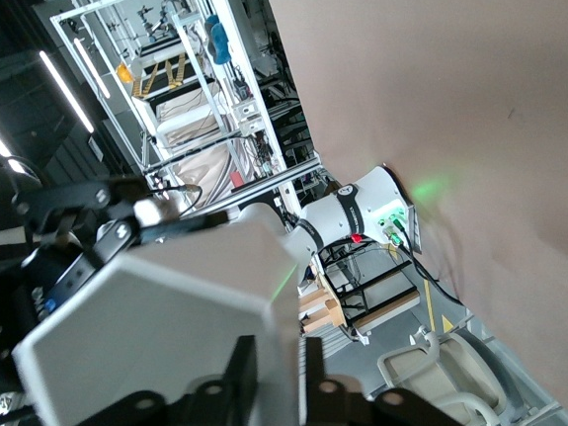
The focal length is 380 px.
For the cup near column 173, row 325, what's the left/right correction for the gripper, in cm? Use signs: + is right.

-4.6

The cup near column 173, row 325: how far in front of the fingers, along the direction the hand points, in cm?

0.5

